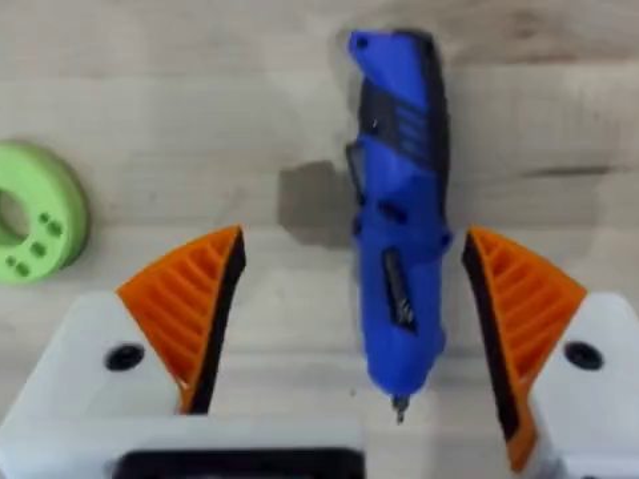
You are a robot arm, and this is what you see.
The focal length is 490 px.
[request] What distance separates the spot at (x=39, y=304) from the camera? A rough figure will do.
[reply] It's 0.35 meters away.
[request] Find a blue screwdriver and give the pixel.
[reply] (x=396, y=266)
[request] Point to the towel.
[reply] I don't see any towel in this image.
